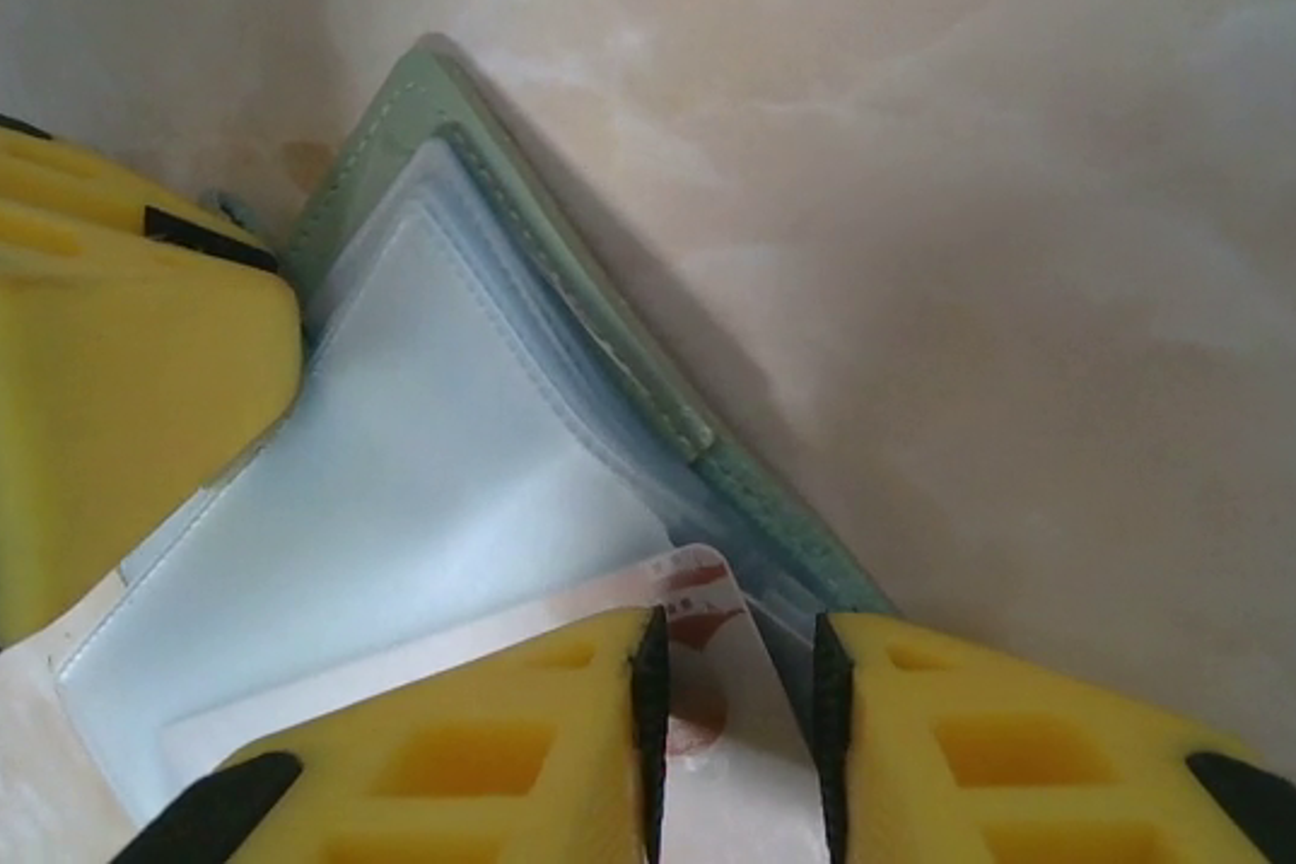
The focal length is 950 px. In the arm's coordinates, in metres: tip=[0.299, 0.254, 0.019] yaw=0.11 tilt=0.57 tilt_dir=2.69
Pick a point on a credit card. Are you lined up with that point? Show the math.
Credit card: at (698, 604)
Where the gripper would land: (781, 617)
Error right in the picture ≈ -0.010 m
Error up in the picture ≈ -0.001 m
Picture right, in the arm's axes = (cos(yaw), sin(yaw)) = (cos(0.11), sin(0.11)) = (0.994, 0.110)
Picture up, in the arm's axes = (-sin(yaw), cos(yaw)) = (-0.110, 0.994)
Move = error right * picture right + error up * picture up = -0.010 * (0.994, 0.110) + (-0.001) * (-0.110, 0.994) = (-0.010, -0.002) m
New position = tip + move = (0.299, 0.254) + (-0.010, -0.002) = (0.289, 0.252) m
Distance to move = sqrt((-0.010)^2 + (-0.002)^2) = 0.010 m
Lined up (within 0.02 m)? 0.010 < 0.02, so yes
